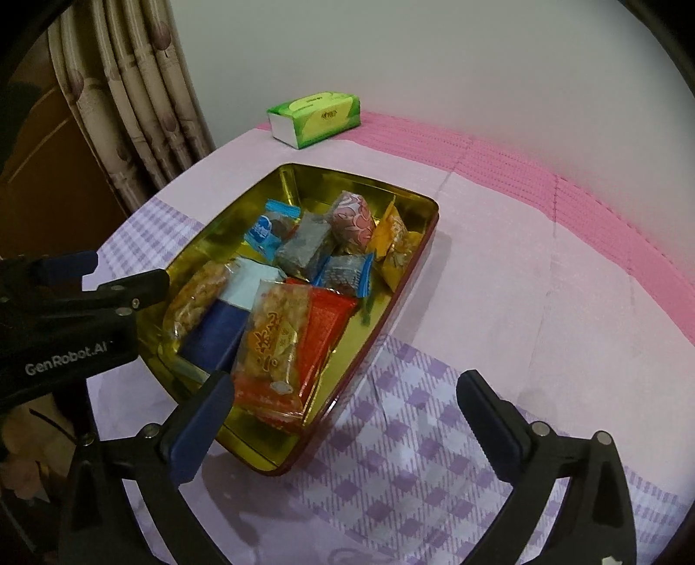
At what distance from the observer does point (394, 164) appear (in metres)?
0.33

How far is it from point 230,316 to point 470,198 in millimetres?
290

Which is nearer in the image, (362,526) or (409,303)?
(362,526)

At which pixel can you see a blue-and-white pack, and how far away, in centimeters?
(230, 313), 20.1 centimeters

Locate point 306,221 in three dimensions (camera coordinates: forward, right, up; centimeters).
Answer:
(23.6, -3.6, 6.8)

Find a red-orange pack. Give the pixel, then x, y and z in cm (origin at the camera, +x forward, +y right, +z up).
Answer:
(277, 343), at (16.8, -4.4, -3.1)

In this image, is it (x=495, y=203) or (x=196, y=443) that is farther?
(x=495, y=203)

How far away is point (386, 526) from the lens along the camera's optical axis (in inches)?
4.89

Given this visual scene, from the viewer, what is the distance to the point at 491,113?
12.32 inches

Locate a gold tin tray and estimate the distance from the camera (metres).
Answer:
(299,183), 0.279 metres

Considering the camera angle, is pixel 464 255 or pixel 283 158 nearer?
pixel 464 255

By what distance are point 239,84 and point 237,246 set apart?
0.66 metres

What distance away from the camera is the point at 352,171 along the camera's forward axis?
326 millimetres

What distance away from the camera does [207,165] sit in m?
0.39

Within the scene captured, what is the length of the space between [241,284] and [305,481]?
16.2cm

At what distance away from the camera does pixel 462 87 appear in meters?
0.31

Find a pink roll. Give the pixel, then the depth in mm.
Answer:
(352, 217), 209 mm

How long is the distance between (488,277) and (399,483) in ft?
0.62

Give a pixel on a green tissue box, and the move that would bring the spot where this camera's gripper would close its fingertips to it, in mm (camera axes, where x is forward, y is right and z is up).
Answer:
(314, 117), offset (220, -49, 315)

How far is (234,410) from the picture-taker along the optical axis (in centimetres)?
17.3

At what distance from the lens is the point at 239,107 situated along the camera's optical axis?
2.055 feet

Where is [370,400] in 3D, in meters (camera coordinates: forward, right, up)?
(0.175, 0.017, -0.071)
